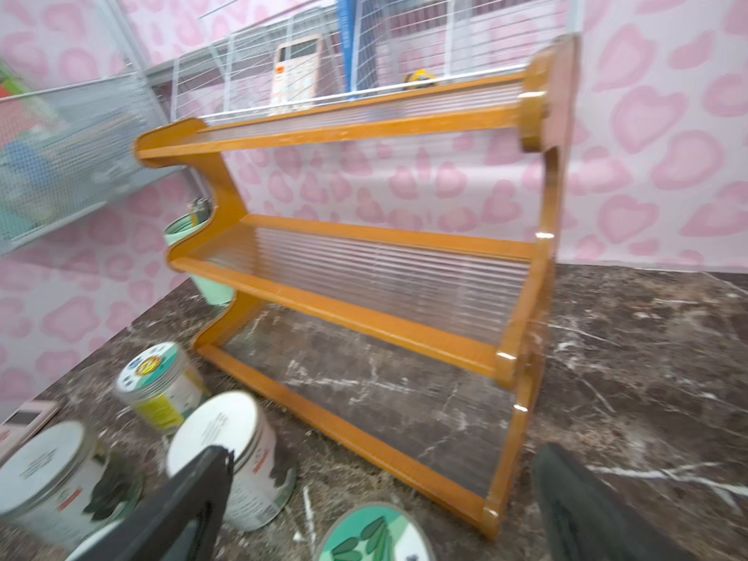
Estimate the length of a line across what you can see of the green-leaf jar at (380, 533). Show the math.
Real size ≈ 6.8 cm
Opposite edges: (326, 533), (423, 533)
Apparent size = 423 - 326 = 97 px
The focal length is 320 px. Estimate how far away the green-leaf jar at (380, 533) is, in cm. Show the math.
Distance from the camera = focal length * real size / apparent size = 320 * 6.8 / 97 = 22.4 cm
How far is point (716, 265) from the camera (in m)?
0.459
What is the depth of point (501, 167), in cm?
51.5
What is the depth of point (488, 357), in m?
0.216
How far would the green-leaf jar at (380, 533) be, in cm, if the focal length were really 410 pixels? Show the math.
Distance from the camera = focal length * real size / apparent size = 410 * 6.8 / 97 = 28.7 cm
